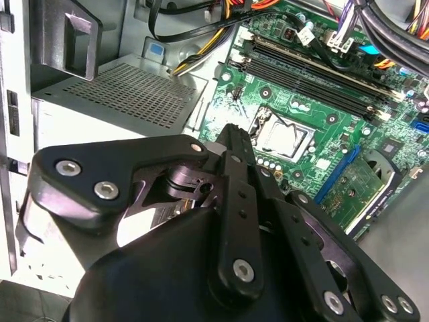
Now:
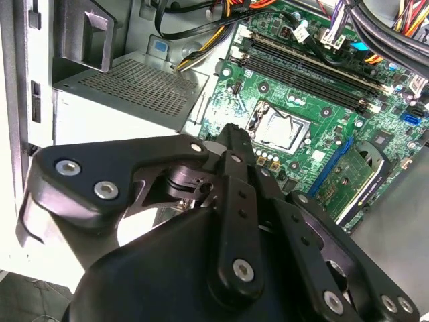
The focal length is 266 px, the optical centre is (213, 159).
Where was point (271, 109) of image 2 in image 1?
[273, 116]
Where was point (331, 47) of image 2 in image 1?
[338, 50]
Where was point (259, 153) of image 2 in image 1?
[260, 161]
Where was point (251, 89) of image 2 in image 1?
[252, 94]
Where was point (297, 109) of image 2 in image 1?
[301, 115]
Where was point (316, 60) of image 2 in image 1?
[322, 64]
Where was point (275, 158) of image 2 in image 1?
[278, 167]
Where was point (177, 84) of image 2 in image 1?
[174, 90]
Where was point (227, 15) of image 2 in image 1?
[227, 16]
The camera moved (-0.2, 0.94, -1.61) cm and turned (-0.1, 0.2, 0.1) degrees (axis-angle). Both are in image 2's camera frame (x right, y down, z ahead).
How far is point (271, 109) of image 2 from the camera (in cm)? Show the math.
Same point in image 1: (273, 116)
Lens distortion: small
Without the rotation = (273, 116) rotated by (0.1, -0.2, -0.1) degrees = (272, 115)
Shift in y = 115 - 109 = 6 px, too small to triangulate
Depth by eye ~ 29.2 cm
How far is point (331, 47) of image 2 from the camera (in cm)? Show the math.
Same point in image 1: (338, 50)
Lens distortion: small
Without the rotation = (338, 50) rotated by (0.1, -0.2, -0.1) degrees = (337, 49)
Shift in x = 337 - 331 = 6 px, too small to triangulate
Depth by eye ~ 24.9 cm
